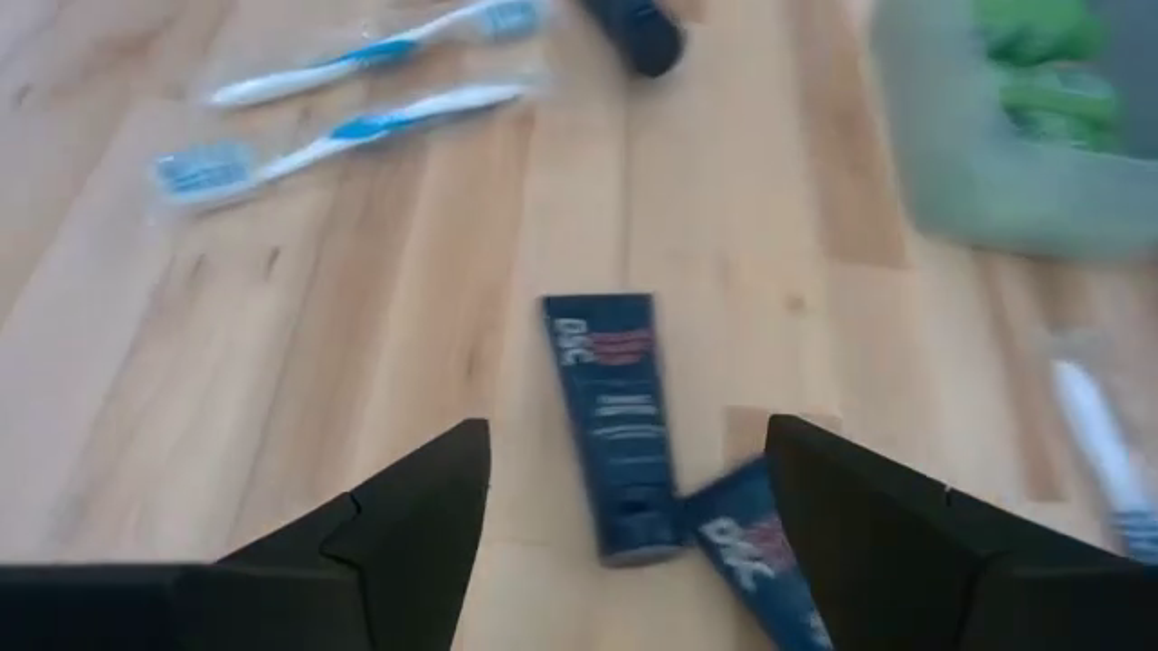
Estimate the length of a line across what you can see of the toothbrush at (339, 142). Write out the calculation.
Real size ≈ 15.4 cm
Endpoints: (161, 187), (515, 99)
Size in the image = √((515 - 161)² + (187 - 99)²) = 365 px
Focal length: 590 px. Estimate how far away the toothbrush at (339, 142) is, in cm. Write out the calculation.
Distance = focal length · real size / size in the image = 590 · 15.4 / 365 = 24.9 cm
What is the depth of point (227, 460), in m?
0.19
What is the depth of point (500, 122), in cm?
27.5
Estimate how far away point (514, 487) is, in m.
0.20
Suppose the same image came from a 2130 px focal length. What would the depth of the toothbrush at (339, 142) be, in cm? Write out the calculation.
Distance = focal length · real size / size in the image = 2130 · 15.4 / 365 = 89.9 cm
